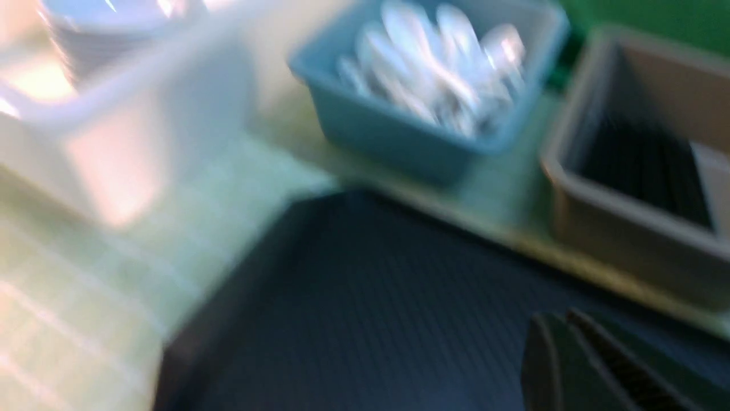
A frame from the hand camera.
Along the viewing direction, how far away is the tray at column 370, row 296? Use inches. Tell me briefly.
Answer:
Close to 16.0 inches.
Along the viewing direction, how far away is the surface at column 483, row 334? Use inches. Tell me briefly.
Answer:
Close to 15.2 inches.
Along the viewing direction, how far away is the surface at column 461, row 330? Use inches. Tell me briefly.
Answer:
Close to 15.2 inches.
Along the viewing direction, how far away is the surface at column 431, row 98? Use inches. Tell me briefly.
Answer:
Close to 20.0 inches.
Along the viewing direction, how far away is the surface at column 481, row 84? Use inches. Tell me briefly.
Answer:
Close to 20.7 inches.
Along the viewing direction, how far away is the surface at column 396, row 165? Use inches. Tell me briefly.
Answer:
Close to 19.8 inches.
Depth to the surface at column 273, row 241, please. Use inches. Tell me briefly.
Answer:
Approximately 16.9 inches.
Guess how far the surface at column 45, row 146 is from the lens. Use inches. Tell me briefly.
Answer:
Roughly 14.9 inches.
